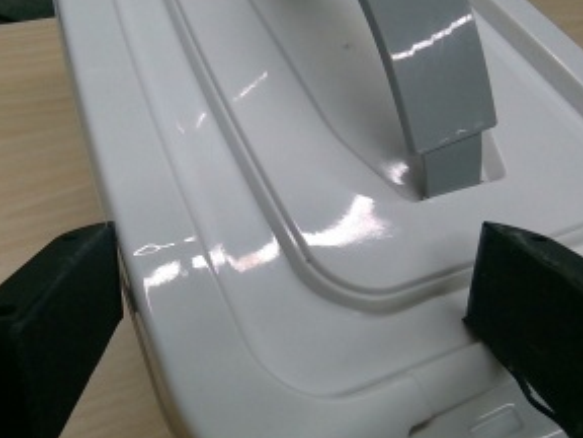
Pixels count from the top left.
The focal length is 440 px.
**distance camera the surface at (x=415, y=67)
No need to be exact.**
12cm

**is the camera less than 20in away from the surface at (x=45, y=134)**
yes

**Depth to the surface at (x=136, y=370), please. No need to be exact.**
20cm

